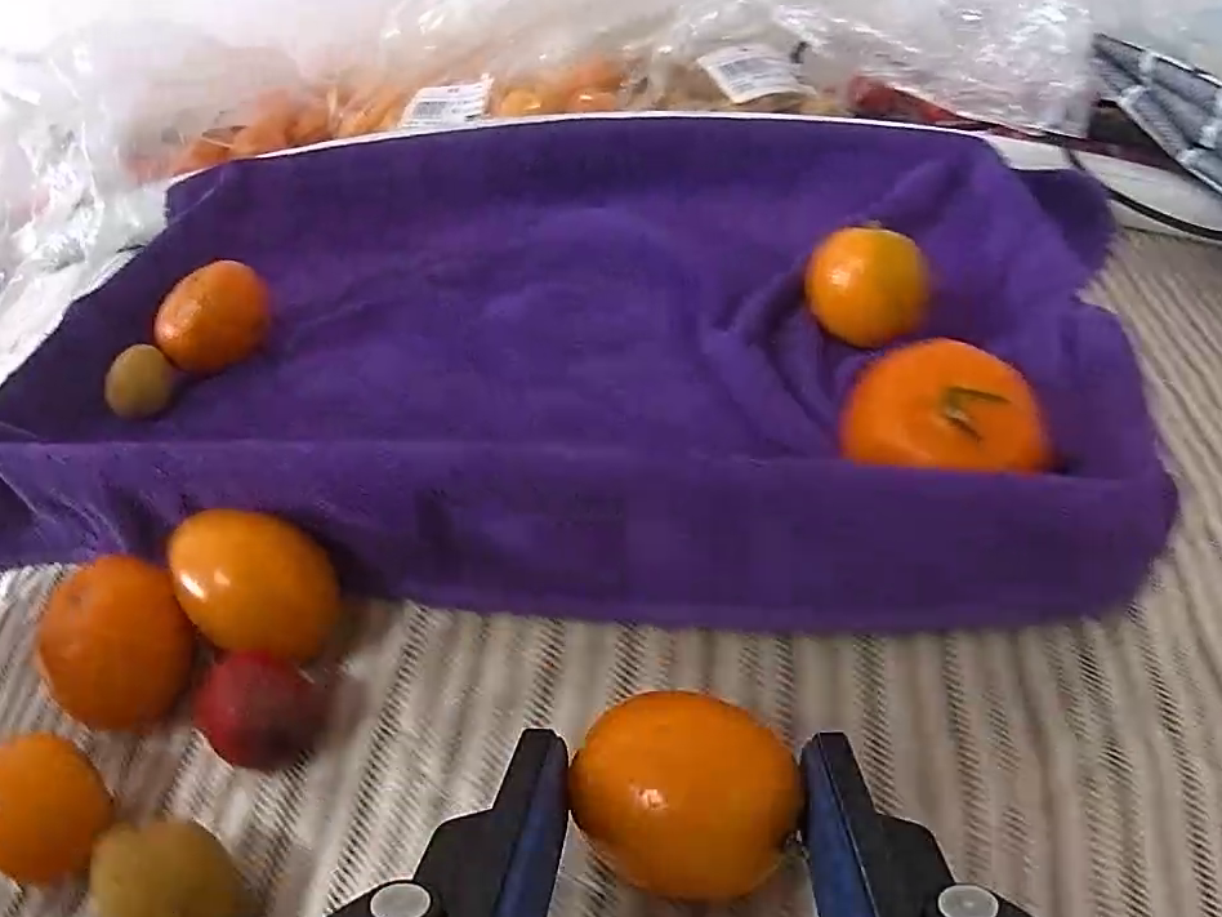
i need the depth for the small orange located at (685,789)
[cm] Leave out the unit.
10

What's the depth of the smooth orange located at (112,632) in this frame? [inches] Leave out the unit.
5

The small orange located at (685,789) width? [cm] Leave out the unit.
3

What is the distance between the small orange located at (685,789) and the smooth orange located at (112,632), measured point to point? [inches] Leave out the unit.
5

